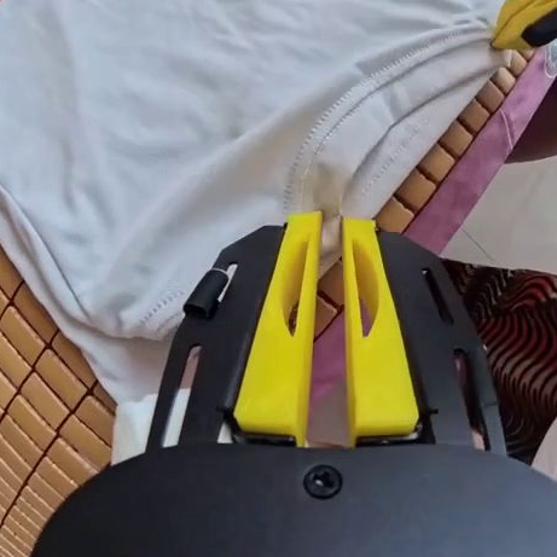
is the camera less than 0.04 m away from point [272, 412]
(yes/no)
no
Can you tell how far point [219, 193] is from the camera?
0.190 m
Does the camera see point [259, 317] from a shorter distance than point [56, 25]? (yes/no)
yes
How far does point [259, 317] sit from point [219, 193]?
0.122 m
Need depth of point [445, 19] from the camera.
0.183 m
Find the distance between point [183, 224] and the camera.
0.191 m
